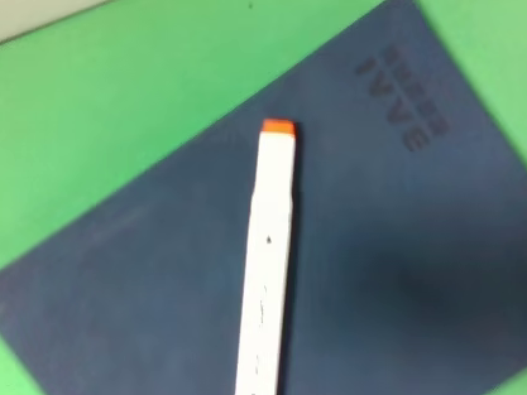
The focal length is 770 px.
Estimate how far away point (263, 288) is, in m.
0.31
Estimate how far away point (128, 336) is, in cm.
32.6
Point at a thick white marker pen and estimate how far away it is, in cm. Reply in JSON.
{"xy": [262, 306], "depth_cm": 31.3}
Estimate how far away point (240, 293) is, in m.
0.32
